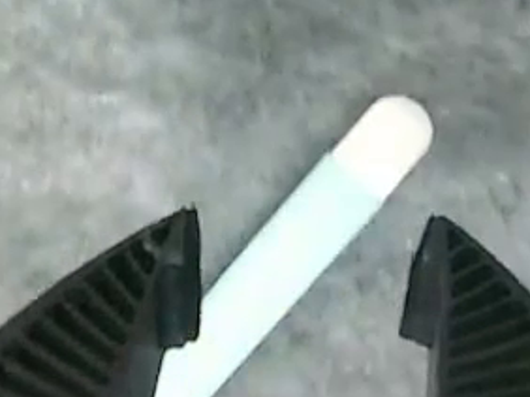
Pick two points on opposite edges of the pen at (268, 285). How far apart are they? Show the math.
Real size: about 1.3 cm
Edges: (235, 259), (294, 306)
Apparent size = sqrt((294 - 235)^2 + (306 - 259)^2) = 75 px
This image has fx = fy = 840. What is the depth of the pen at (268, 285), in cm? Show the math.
Distance = focal length * real size / apparent size = 840 * 1.3 / 75 = 14.6 cm
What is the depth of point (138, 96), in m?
0.15
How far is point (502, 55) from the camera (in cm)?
13.7
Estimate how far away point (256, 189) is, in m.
0.15
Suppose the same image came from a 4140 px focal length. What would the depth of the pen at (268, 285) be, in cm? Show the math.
Distance = focal length * real size / apparent size = 4140 * 1.3 / 75 = 71.8 cm
